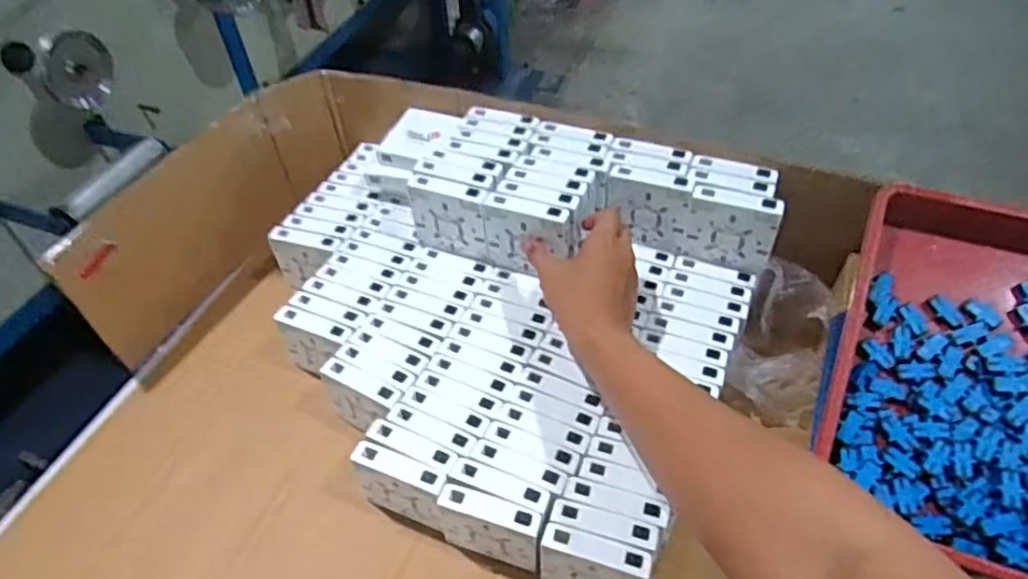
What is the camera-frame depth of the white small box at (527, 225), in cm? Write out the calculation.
Edge pixels: (485, 233), (578, 233)
Real span parallel to the image plane ≈ 9.5 cm
Apparent span = 578 − 485 = 93 px
Focal length ≈ 660 px
Distance from the camera = focal length × real span / apparent span = 660 × 9.5 / 93 = 67.4 cm
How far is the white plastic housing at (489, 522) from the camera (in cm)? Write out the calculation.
Edge pixels: (436, 503), (538, 539)
Real span parallel to the image plane ≈ 9.2 cm
Apparent span = √((538 − 436)² + (539 − 503)²) = 108 px
Distance from the camera = focal length × real span / apparent span = 660 × 9.2 / 108 = 56.2 cm
